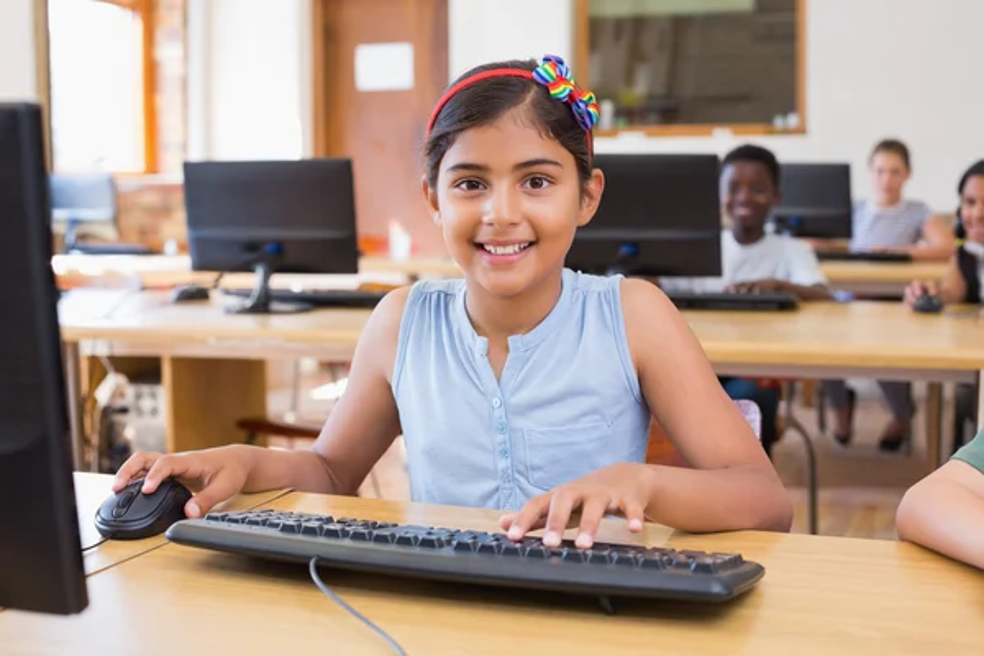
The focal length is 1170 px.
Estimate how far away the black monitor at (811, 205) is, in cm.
436.3
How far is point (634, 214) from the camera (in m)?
2.709
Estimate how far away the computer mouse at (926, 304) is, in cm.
281.8
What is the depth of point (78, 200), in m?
5.688
